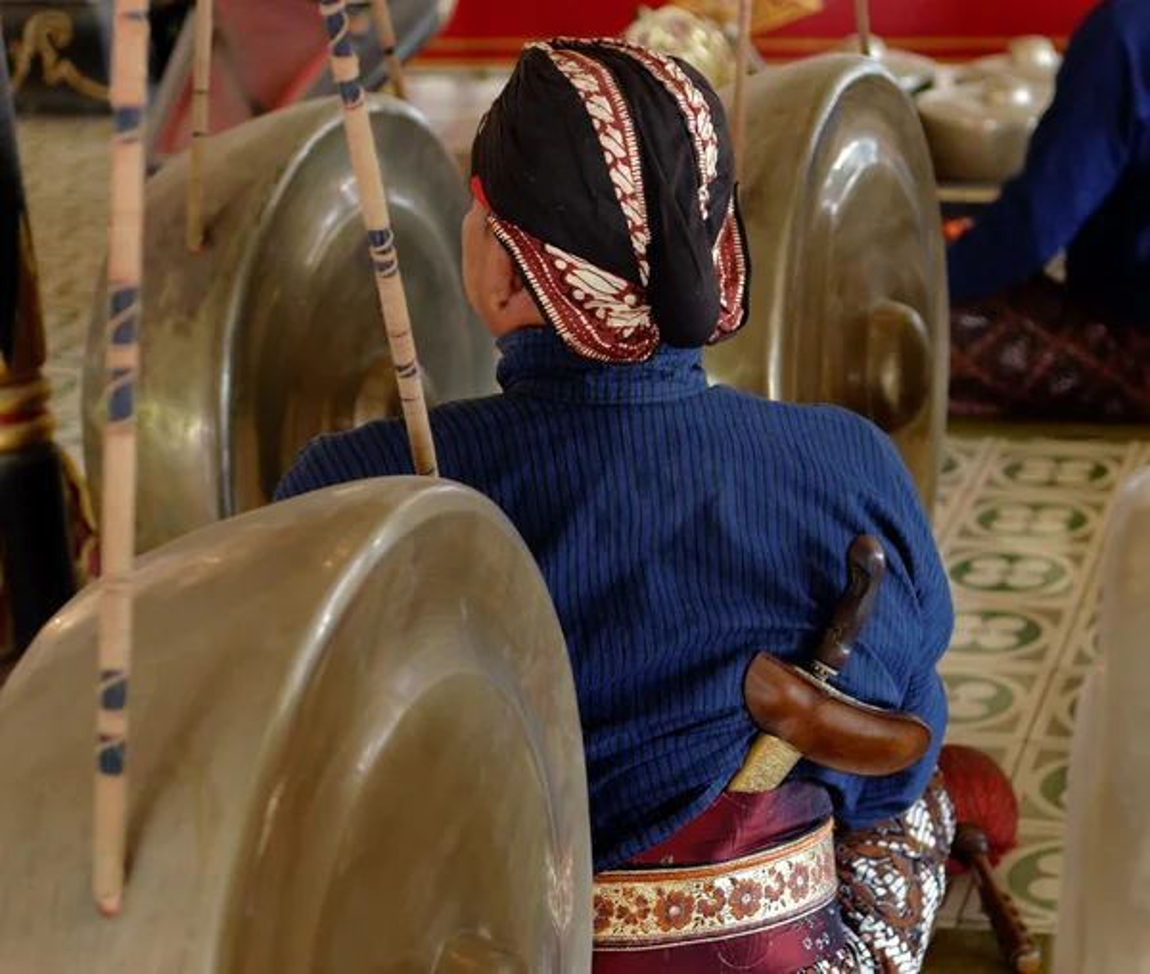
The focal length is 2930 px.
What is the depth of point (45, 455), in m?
2.973
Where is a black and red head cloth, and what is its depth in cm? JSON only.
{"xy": [614, 196], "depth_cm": 218.9}
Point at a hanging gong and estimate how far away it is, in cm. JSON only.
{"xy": [844, 254], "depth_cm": 335.8}
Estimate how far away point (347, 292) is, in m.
3.105
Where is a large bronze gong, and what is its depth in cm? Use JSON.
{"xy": [282, 309], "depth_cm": 294.6}
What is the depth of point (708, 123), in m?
2.248
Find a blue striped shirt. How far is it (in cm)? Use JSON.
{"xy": [685, 564], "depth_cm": 229.3}
